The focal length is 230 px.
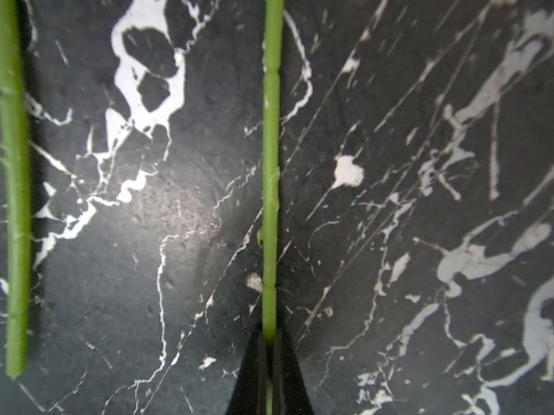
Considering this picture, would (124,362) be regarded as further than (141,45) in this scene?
Yes

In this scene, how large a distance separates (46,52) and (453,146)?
0.402ft

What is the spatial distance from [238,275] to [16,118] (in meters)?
0.081

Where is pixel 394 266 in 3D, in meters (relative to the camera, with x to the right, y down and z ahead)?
(0.041, 0.019, 0.083)

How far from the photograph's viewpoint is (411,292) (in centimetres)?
8.6

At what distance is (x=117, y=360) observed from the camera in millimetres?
91

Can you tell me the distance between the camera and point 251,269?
0.081 metres

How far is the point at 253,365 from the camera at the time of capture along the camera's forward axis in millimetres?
70

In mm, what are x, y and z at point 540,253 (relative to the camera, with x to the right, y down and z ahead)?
(91, 15, 83)

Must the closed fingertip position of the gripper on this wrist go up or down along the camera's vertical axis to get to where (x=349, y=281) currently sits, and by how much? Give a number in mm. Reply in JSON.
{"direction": "up", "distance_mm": 27}

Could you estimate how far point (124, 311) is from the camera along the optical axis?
0.085 m

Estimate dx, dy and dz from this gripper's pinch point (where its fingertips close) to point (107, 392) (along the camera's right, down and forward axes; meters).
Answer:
(-0.070, 0.022, 0.001)

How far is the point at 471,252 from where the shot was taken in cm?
8.3

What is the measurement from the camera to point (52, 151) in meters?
0.071

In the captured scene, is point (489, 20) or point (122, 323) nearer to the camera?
point (489, 20)

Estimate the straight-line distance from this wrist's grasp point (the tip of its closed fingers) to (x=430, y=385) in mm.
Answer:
68

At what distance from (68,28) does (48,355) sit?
111 millimetres

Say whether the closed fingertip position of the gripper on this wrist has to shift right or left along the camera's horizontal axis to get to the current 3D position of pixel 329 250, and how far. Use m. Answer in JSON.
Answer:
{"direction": "right", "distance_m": 0.020}

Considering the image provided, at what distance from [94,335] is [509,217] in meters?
0.155

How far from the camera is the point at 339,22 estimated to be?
6.5cm

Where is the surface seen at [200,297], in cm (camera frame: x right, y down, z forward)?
(-2.8, 3.1, 8.4)

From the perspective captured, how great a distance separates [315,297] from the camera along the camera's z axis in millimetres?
85

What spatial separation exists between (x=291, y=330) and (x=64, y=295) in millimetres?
85

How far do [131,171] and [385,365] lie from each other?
0.381ft

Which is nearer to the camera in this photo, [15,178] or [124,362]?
[15,178]
